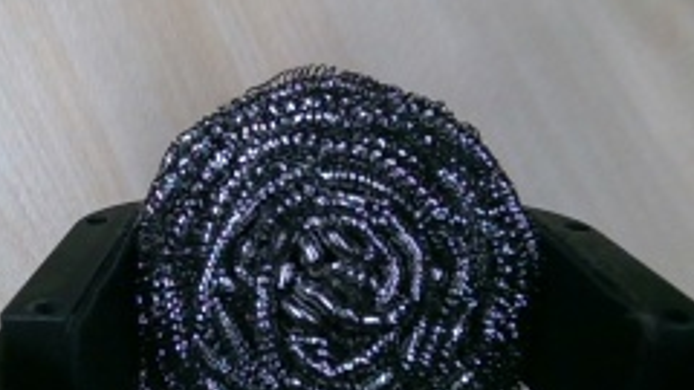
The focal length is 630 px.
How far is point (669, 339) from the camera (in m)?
0.065
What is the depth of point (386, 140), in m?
0.080
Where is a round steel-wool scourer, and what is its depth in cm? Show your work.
Position in the image: (339, 252)
Endpoints: (144, 262), (519, 313)
Apparent size = √((519 − 144)² + (313 − 262)²) = 378 px
Real size ≈ 5.0 cm
Distance from the camera = focal length × real size / apparent size = 630 × 5.0 / 378 = 8.3 cm
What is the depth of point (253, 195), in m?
0.080
